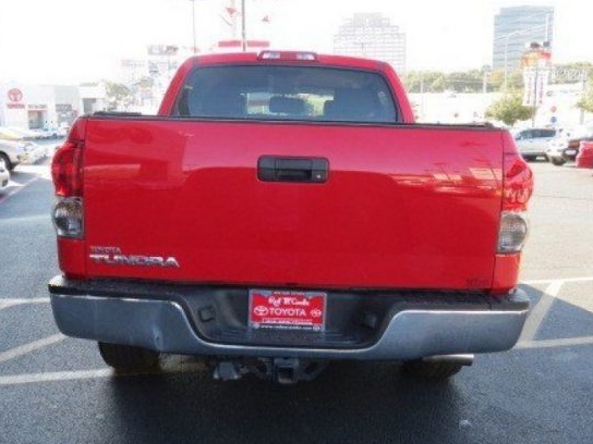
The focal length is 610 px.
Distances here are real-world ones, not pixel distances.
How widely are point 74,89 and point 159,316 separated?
73.9 metres

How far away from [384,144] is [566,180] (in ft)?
58.3

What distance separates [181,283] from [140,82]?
79.2 meters

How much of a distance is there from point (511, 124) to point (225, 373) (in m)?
50.2

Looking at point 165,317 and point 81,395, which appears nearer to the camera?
point 165,317

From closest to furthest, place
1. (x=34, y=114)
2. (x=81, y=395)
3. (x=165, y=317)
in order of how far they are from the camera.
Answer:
1. (x=165, y=317)
2. (x=81, y=395)
3. (x=34, y=114)

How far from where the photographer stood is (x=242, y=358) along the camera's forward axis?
9.43 feet

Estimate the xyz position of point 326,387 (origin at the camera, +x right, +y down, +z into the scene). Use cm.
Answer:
(19, 108, 399)

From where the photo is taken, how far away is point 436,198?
2775 mm

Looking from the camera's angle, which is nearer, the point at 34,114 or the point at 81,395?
the point at 81,395

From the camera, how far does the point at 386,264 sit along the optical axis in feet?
9.30

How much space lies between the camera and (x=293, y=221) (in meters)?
2.78

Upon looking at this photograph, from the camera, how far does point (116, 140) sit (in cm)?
272

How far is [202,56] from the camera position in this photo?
4450 millimetres

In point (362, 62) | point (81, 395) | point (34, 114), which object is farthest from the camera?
point (34, 114)

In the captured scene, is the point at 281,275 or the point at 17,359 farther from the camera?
the point at 17,359

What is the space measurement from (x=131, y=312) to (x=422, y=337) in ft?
4.28

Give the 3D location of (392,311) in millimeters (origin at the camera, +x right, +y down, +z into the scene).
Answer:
(427, 400, 2751)

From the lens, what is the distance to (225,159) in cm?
272

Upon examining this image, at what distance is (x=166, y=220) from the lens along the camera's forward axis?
276 centimetres

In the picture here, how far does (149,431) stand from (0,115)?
175ft

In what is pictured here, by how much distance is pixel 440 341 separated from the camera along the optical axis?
2.78m

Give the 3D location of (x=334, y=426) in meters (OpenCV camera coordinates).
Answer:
(0.21, 1.17, 3.50)
